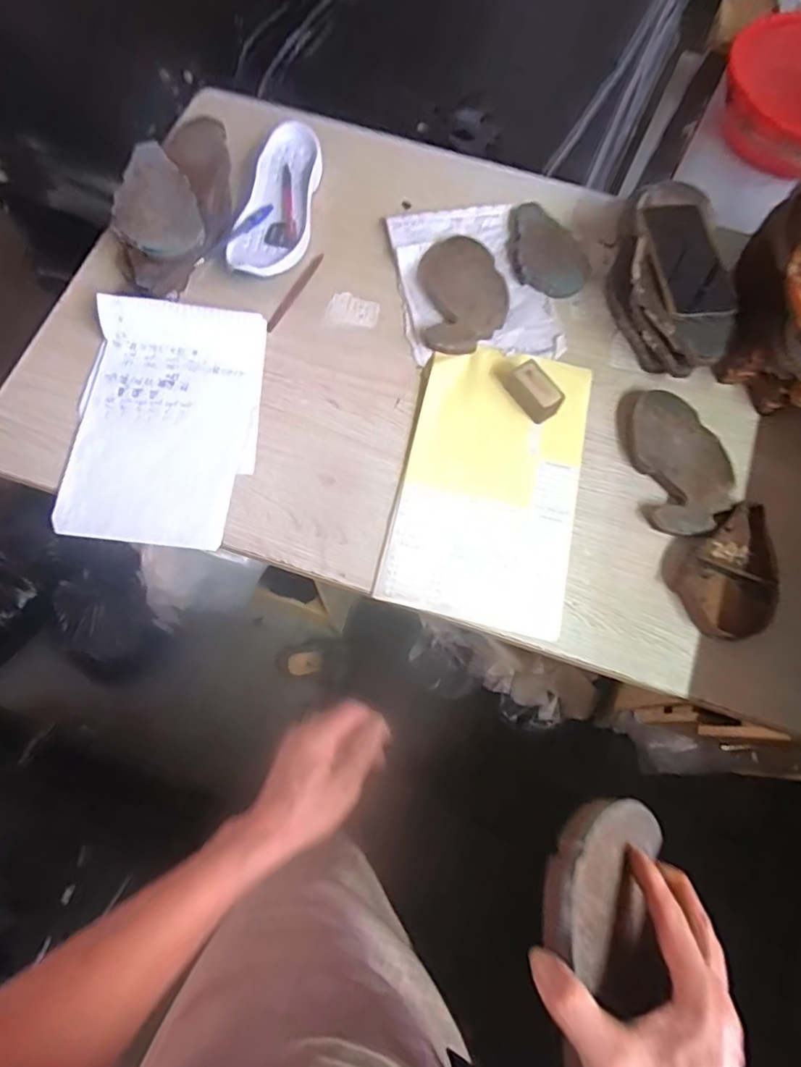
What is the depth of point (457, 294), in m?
0.742
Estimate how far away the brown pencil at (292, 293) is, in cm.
76.2
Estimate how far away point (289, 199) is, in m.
0.784
